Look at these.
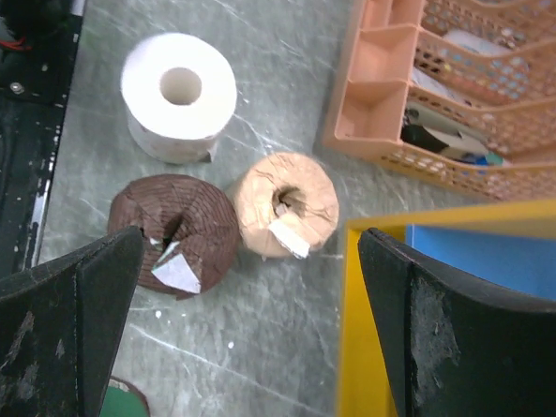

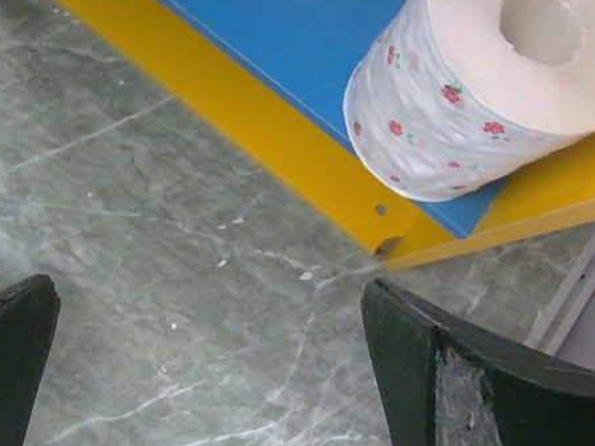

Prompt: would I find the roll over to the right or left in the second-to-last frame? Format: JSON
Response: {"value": "left"}

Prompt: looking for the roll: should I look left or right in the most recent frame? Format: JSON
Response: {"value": "right"}

